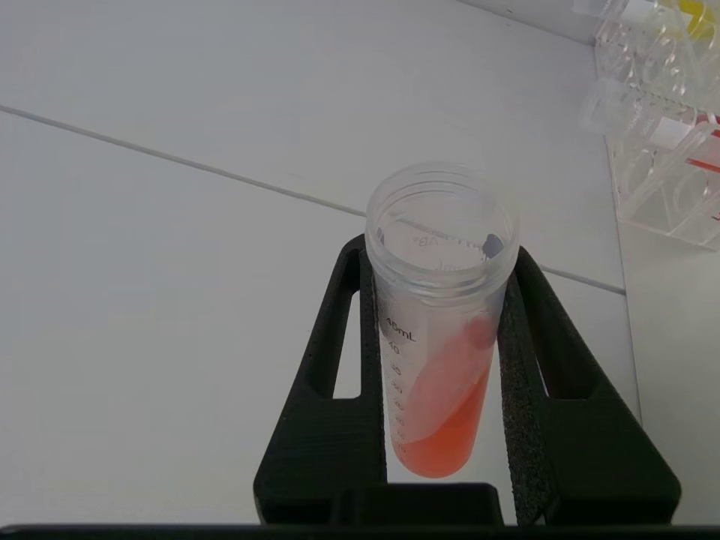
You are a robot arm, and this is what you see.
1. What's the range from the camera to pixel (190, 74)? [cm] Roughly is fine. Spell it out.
Forty-two centimetres
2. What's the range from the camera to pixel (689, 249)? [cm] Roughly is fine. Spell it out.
Thirty-three centimetres
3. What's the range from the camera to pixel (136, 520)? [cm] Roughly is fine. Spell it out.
Twenty-six centimetres
